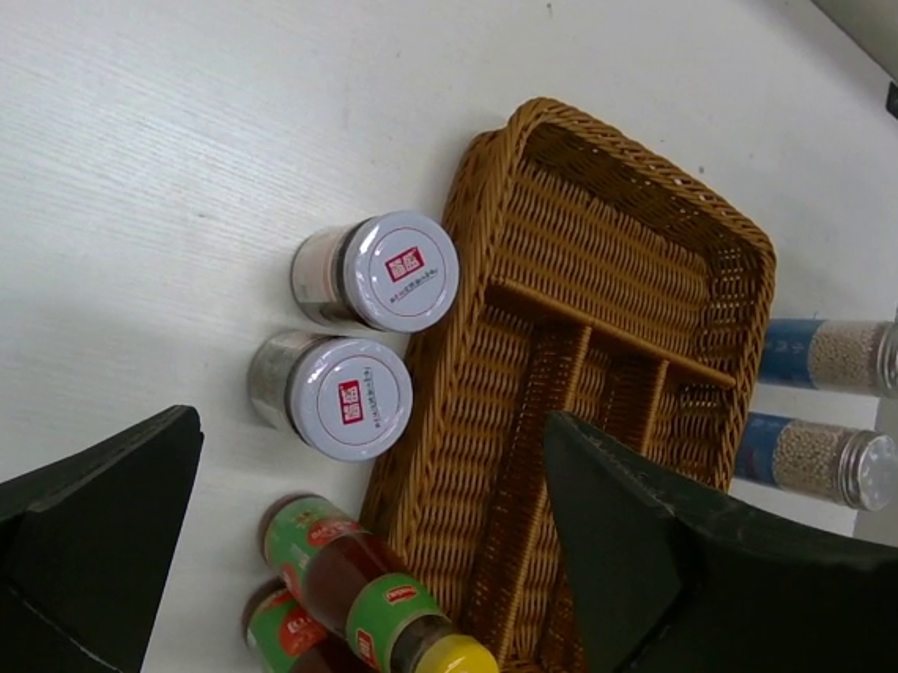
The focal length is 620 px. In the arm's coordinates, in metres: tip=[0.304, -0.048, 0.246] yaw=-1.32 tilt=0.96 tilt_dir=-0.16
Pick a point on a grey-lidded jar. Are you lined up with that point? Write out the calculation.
Grey-lidded jar: pixel (382, 273)
Spot straight below the gripper: (180, 372)
Gap right in the image ~ 0.078 m
Gap up in the image ~ 0.051 m
Image right, in the arm's axes = (cos(yaw), sin(yaw)) = (cos(-1.32), sin(-1.32)) = (0.248, -0.969)
Image up, in the arm's axes = (-sin(yaw), cos(yaw)) = (0.969, 0.248)
Move = gap right * image right + gap up * image up = 0.078 * (0.248, -0.969) + 0.051 * (0.969, 0.248) = (0.069, -0.063) m
Target = tip + move = (0.304, -0.048) + (0.069, -0.063) = (0.373, -0.111) m
Length of the move = sqrt(0.069**2 + (-0.063)**2) = 0.093 m
Lined up (within 0.02 m)? 0.093 >= 0.02, so no
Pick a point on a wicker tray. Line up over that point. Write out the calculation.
Wicker tray: pixel (616, 292)
Spot straight below the gripper: (180, 372)
Gap right in the image ~ 0.338 m
Gap up in the image ~ 0.055 m
Image right, in the arm's axes = (cos(yaw), sin(yaw)) = (cos(-1.32), sin(-1.32)) = (0.248, -0.969)
Image up, in the arm's axes = (-sin(yaw), cos(yaw)) = (0.969, 0.248)
Move = gap right * image right + gap up * image up = 0.338 * (0.248, -0.969) + 0.055 * (0.969, 0.248) = (0.137, -0.314) m
Target = tip + move = (0.304, -0.048) + (0.137, -0.314) = (0.441, -0.362) m
Length of the move = sqrt(0.137**2 + (-0.314)**2) = 0.343 m
Already lined up (within 0.02 m)? 0.343 >= 0.02, so no
